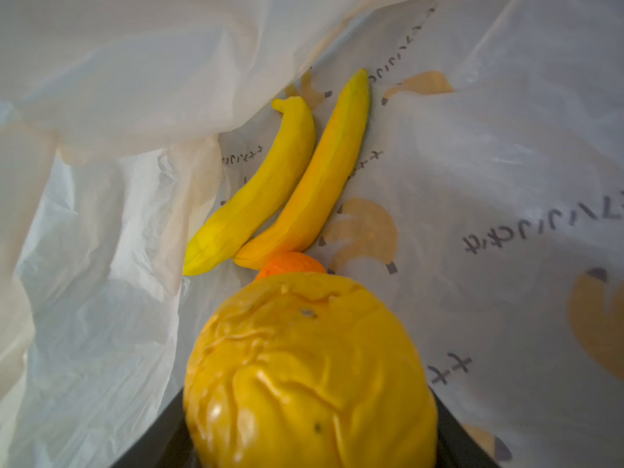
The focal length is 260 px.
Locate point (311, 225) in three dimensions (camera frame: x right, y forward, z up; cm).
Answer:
(-0.1, 19.9, 0.7)

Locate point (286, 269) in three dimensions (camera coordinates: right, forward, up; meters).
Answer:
(-0.017, 0.177, -0.022)

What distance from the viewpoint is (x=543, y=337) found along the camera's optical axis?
0.133 meters

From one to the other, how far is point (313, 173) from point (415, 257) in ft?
0.292

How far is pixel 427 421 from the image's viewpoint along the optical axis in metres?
0.067

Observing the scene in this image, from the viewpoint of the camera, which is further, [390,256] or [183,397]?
[390,256]

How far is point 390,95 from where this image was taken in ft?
0.671

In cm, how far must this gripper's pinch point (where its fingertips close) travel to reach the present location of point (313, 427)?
4.0

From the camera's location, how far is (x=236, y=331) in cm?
7.1

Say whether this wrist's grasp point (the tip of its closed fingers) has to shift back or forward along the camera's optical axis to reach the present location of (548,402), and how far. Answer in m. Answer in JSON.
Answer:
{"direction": "forward", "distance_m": 0.031}

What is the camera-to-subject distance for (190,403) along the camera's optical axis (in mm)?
69

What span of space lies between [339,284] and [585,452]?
137 millimetres

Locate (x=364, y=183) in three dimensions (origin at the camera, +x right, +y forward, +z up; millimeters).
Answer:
(40, 200, 37)

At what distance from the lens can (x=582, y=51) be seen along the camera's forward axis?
0.488 ft

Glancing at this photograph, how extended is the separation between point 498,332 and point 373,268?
0.243 ft

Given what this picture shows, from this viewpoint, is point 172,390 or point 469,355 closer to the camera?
point 469,355

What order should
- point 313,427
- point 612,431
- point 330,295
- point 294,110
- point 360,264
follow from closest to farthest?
1. point 313,427
2. point 330,295
3. point 612,431
4. point 360,264
5. point 294,110

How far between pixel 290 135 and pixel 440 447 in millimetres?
193

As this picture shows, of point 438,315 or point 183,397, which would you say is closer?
point 183,397

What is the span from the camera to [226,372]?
0.065m

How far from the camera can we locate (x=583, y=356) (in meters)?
0.125

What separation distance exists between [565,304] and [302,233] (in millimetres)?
151

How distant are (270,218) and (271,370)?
0.517 ft

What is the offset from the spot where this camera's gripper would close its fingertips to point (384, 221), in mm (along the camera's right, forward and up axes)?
(52, 89, 56)

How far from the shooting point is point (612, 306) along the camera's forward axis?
123 millimetres

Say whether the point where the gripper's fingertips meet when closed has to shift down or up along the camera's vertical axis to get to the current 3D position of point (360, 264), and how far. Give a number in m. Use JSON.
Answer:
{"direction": "up", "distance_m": 0.028}

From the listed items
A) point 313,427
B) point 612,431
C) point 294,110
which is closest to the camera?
point 313,427
